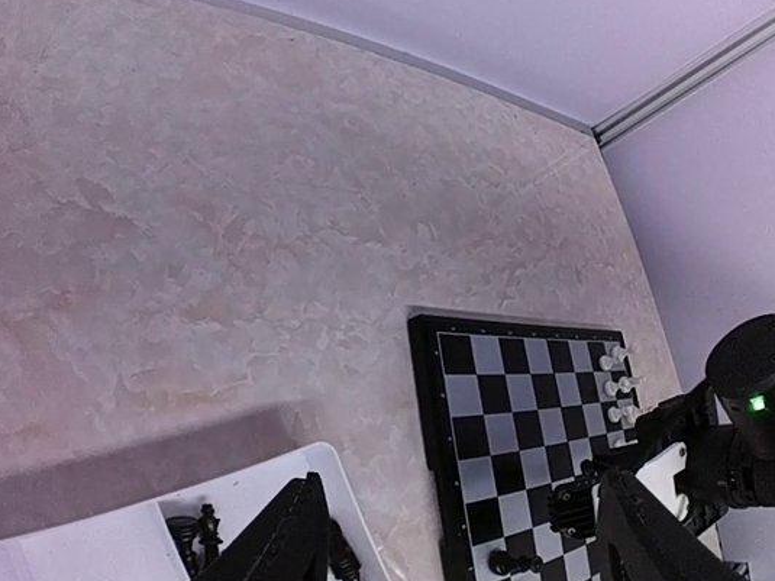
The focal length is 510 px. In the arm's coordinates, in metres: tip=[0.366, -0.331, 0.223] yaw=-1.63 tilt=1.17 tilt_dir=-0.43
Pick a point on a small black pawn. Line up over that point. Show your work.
Small black pawn: pixel (184, 526)
Spot straight below the gripper: (208, 509)
Gap right in the picture ≈ -0.013 m
Gap up in the picture ≈ -0.012 m
Picture right, in the arm's axes = (cos(yaw), sin(yaw)) = (cos(-1.63), sin(-1.63)) = (-0.059, -0.998)
Picture up, in the arm's axes = (-sin(yaw), cos(yaw)) = (0.998, -0.059)
Move = gap right · picture right + gap up · picture up = -0.013 · (-0.059, -0.998) + (-0.012) · (0.998, -0.059) = (-0.011, 0.014) m
Target = tip + move = (0.366, -0.331) + (-0.011, 0.014) = (0.355, -0.317) m
Distance to move = √((-0.011)² + 0.014²) = 0.018 m
Lined up already (within 0.02 m)? 0.018 < 0.02, so yes
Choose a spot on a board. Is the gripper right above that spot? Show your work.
Board: pixel (516, 403)
Spot straight below the gripper: (208, 509)
Gap right in the picture ≈ 0.226 m
Gap up in the picture ≈ 0.103 m
Picture right, in the arm's axes = (cos(yaw), sin(yaw)) = (cos(-1.63), sin(-1.63)) = (-0.059, -0.998)
Picture up, in the arm's axes = (-sin(yaw), cos(yaw)) = (0.998, -0.059)
Move = gap right · picture right + gap up · picture up = 0.226 · (-0.059, -0.998) + 0.103 · (0.998, -0.059) = (0.089, -0.232) m
Target = tip + move = (0.366, -0.331) + (0.089, -0.232) = (0.455, -0.563) m
Distance to move = √(0.089² + (-0.232)²) = 0.248 m
Lined up (within 0.02 m)? 0.248 ≥ 0.02, so no
